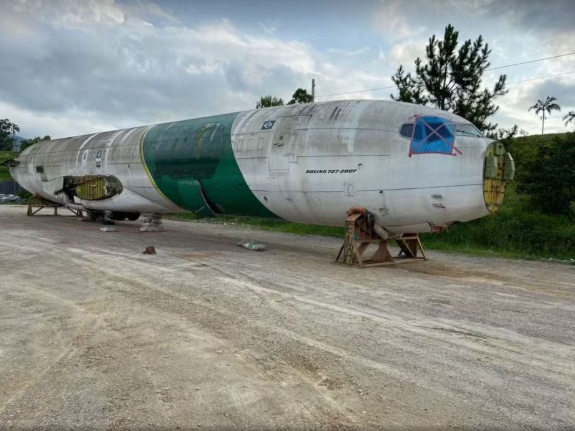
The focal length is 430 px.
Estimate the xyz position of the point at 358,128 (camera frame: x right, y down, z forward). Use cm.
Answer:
(178, -218, 1075)

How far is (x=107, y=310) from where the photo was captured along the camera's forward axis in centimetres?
653

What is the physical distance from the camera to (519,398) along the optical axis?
12.9 feet

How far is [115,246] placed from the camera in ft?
43.2

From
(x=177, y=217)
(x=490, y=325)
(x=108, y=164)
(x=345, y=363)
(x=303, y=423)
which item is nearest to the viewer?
(x=303, y=423)

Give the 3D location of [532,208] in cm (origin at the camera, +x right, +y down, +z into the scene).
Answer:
(1082, -33, 1891)

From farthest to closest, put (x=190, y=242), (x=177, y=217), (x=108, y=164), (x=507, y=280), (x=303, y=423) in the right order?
(x=177, y=217)
(x=108, y=164)
(x=190, y=242)
(x=507, y=280)
(x=303, y=423)

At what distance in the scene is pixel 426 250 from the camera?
49.9ft

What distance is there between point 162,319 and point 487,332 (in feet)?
14.8

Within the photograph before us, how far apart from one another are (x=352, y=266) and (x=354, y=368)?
21.2 ft

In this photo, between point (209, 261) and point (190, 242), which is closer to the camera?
point (209, 261)

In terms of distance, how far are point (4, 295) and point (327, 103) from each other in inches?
345

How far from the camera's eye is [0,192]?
161 ft

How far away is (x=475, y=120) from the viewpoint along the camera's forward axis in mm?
17283

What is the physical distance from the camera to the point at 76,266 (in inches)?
391

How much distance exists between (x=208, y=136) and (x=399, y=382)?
1120 cm

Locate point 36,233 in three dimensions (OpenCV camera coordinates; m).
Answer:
(-9.46, 0.68, 16.35)

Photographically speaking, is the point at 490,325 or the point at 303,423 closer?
the point at 303,423

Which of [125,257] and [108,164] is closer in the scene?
[125,257]

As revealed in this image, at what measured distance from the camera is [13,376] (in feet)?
13.9

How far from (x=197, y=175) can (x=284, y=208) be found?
3.46 metres

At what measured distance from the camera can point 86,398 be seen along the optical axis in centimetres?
383

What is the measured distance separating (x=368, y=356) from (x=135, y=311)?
11.7 feet
